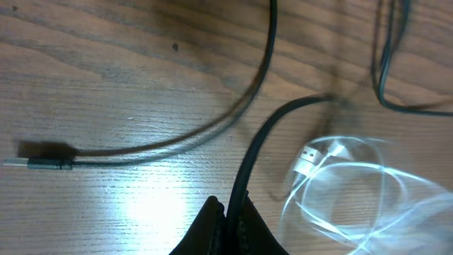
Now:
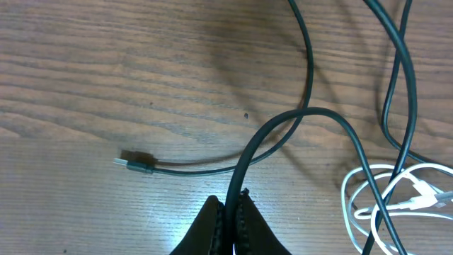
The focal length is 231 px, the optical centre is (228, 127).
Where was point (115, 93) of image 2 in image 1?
out of view
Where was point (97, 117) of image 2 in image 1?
out of view
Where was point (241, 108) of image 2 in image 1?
[168, 35]
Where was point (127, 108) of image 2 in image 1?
out of view
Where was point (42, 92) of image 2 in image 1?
out of view
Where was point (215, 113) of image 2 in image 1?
[130, 38]
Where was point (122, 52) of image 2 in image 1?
out of view
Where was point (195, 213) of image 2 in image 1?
[104, 174]
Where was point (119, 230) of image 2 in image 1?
out of view
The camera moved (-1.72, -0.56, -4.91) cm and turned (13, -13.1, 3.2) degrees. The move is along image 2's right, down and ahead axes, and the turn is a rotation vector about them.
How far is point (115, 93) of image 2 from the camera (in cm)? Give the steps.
Match in image 1: out of view, so can't triangulate
Depth ≈ 20.9 cm
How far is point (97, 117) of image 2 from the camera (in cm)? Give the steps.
Match in image 1: out of view, so can't triangulate
Depth ≈ 21.0 cm
